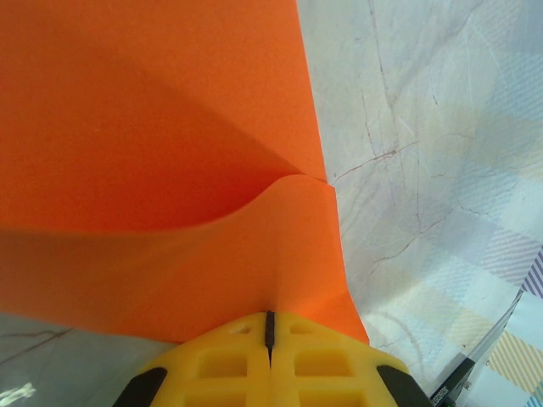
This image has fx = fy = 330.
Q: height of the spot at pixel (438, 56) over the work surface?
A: 0.0 cm
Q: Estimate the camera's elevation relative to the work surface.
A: 5.2 cm
